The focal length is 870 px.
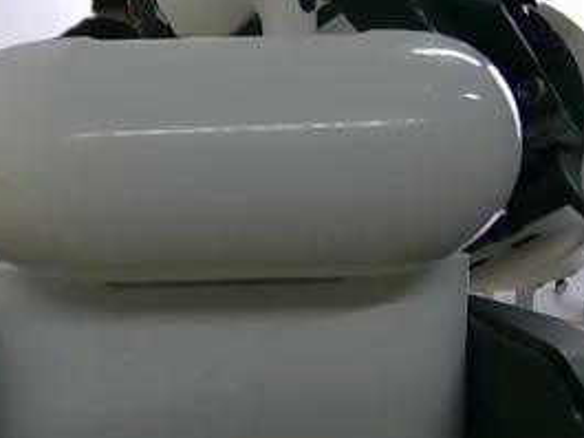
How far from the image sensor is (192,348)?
8.5 centimetres

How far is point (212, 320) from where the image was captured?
0.09 m

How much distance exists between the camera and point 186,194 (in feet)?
0.26

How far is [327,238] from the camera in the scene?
0.266 feet

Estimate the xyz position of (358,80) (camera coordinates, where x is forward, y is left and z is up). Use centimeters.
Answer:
(8.0, -0.6, 1.2)

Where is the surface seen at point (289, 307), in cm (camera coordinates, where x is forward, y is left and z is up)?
(8.7, 0.0, -0.9)

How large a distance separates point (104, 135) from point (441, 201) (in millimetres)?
31

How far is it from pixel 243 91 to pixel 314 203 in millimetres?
12

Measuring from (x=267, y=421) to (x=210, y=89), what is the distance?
0.106 ft

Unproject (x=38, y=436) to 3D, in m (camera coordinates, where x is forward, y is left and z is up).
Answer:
(0.084, 0.025, -0.022)

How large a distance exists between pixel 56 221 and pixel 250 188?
0.058ft

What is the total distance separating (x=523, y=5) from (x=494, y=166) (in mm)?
103

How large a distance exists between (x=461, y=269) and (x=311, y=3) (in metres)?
0.06

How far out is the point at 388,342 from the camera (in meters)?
0.09

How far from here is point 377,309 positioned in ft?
0.28

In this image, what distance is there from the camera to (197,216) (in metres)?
0.08

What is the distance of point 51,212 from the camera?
0.08 m

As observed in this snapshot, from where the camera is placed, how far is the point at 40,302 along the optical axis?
8.5 centimetres
